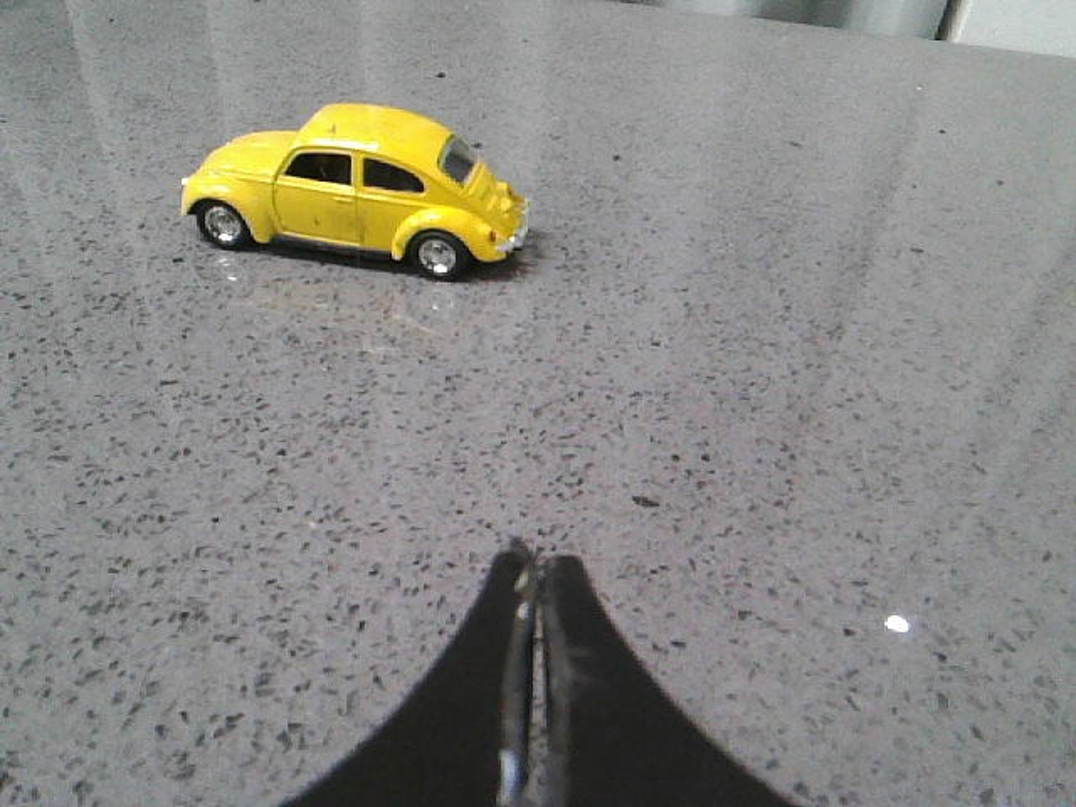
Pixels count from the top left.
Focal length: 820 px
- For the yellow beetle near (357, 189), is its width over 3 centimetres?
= yep
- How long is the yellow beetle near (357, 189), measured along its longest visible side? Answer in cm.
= 10.3
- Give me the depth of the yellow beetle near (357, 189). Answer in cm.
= 25.0
